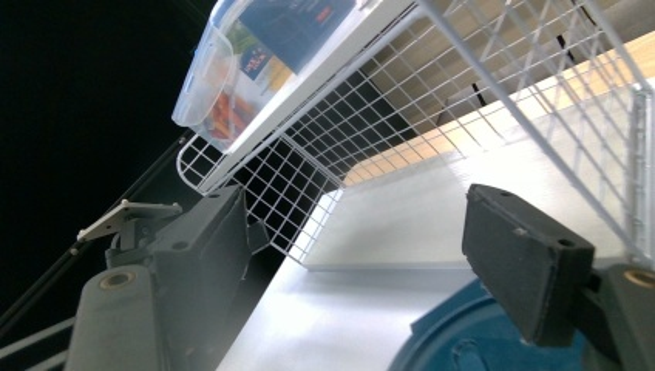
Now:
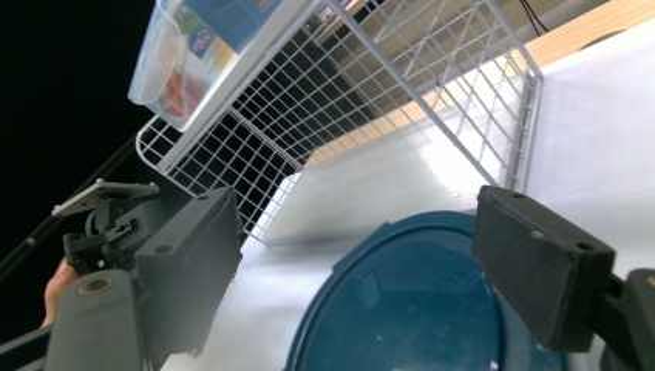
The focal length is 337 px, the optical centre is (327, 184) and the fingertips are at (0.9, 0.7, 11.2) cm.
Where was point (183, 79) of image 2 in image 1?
[231, 101]
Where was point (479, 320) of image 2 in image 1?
out of view
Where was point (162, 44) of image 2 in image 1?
[213, 64]
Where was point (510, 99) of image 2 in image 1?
[617, 117]
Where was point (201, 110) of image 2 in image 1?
[251, 134]
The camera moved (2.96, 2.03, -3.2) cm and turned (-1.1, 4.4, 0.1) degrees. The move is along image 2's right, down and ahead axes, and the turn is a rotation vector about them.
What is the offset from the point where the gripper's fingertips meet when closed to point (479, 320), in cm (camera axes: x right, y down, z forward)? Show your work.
Same point in image 1: out of view, so can't triangulate
Depth by eye ≈ 12.3 cm
Right of the camera = (x − centre x) × depth ÷ focal length = (479 − 327) × 12.3 ÷ 337 = 5.5 cm
Down from the camera = (y − centre y) × depth ÷ focal length = (320 − 184) × 12.3 ÷ 337 = 5.0 cm
Offset = (right, down, depth) − fingertips = (5.5, 5.0, 12.3) − (0.9, 0.7, 11.2) = (4.6, 4.3, 1.1) cm
Would closing now pinch that exact spot? no
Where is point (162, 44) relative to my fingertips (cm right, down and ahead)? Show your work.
Same point in image 1: (213, 64)
Lens distortion: small
Without the rotation = (213, 64) rotated by (1.1, -4.4, -0.1) degrees = (182, 53)
Shift in x = 182 − 162 = 20 px
Pixels from centre = 182 − 327 = -145 px
Depth = (focal length × move right − pixels from centre × move ahead) ÷ shift = (337 × 2.96 − (-145) × (-3.2)) ÷ 20 = (997.52 − 464) ÷ 20 = 533.52 ÷ 20 = 26.7 cm
Right of the camera ≈ -13.1 cm
Down from the camera ≈ -11.3 cm
Offset = (right, down, depth) − fingertips = (-13.1, -11.3, 26.7) − (0.9, 0.7, 11.2) = (-14.0, -12.0, 15.5) cm
Would closing now pinch that exact spot? no
